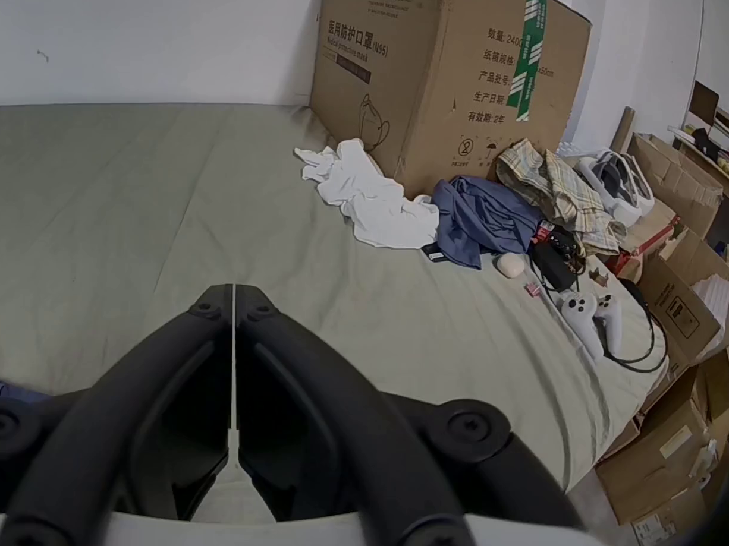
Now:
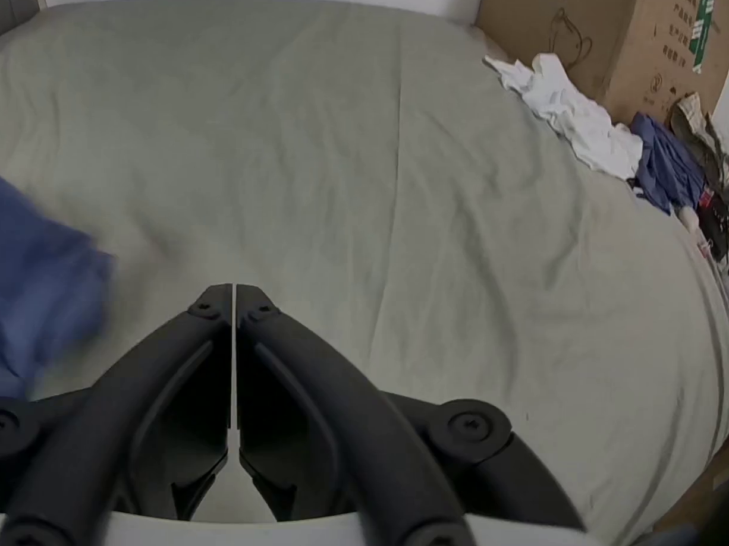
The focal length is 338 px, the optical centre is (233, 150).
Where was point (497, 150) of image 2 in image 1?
[263, 250]
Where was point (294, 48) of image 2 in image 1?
[113, 168]
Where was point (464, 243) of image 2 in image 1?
hidden
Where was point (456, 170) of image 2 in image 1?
[212, 276]
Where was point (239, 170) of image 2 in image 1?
[43, 290]
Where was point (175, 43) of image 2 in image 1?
[21, 167]
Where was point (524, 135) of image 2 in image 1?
[301, 229]
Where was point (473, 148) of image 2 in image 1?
[237, 253]
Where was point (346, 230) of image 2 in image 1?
[106, 333]
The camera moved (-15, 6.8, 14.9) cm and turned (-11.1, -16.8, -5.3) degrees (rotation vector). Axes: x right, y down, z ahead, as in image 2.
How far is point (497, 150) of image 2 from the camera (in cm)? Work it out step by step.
In image 1: (263, 250)
Lens distortion: too large to triangulate
Depth by eye ≈ 34.5 cm
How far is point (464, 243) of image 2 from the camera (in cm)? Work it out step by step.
In image 1: hidden, so can't triangulate
Depth by eye ≈ 24.6 cm
